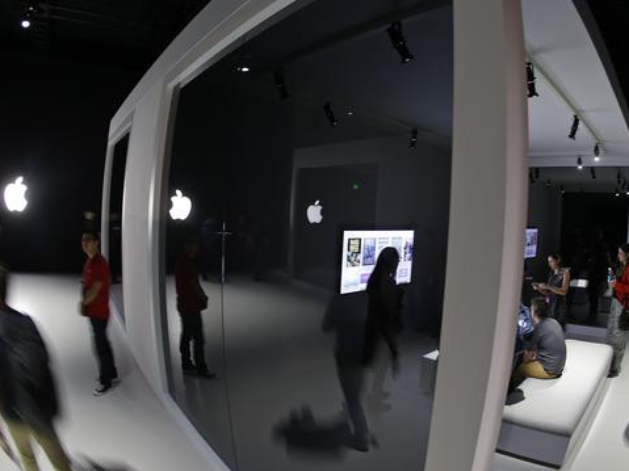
(1) For the log: distance between the backpack at (28, 370) and the low white seating platform at (557, 407)?
Solution: Roughly 14.5 feet.
(2) If you measured the backpack at (28, 370) with a tape, what would you get along its longest side?
Solution: 1.5 feet end to end.
